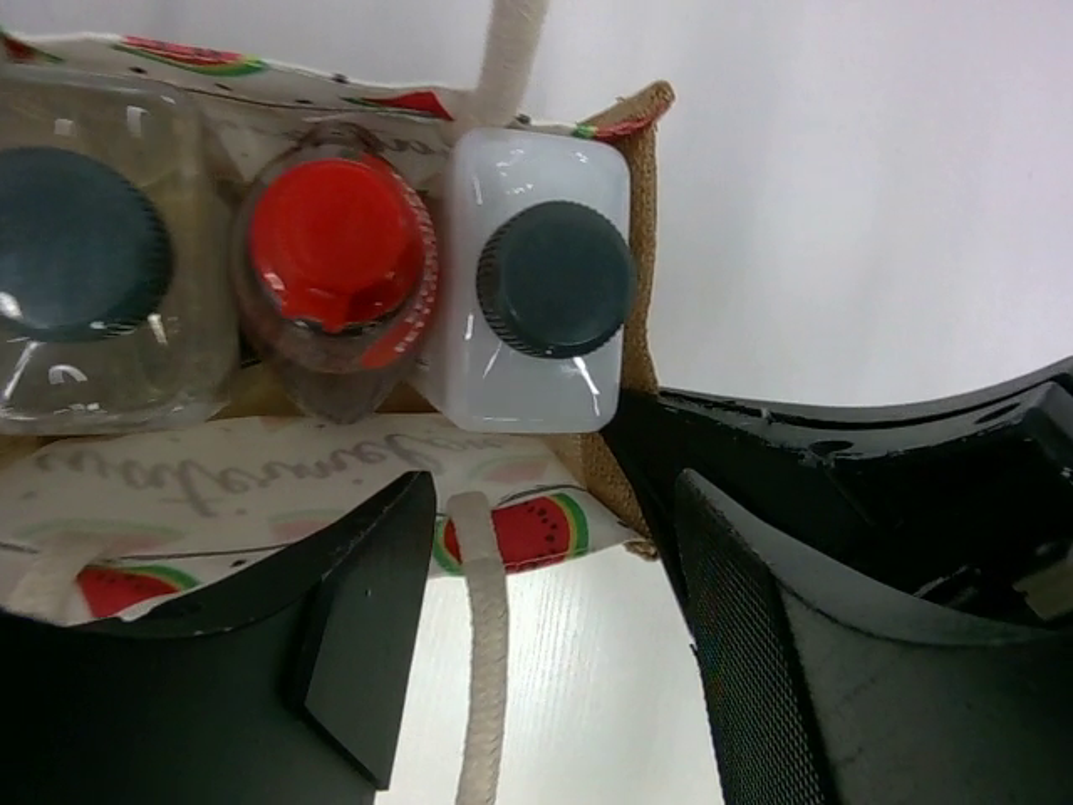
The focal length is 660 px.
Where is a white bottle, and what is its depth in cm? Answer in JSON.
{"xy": [539, 277], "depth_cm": 14.4}
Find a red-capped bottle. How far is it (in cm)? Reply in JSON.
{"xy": [337, 269], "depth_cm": 10.7}
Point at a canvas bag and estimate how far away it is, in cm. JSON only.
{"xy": [414, 121], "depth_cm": 17.3}
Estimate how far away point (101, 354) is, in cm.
13.2
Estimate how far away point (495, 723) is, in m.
0.17
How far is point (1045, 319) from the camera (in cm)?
43.1
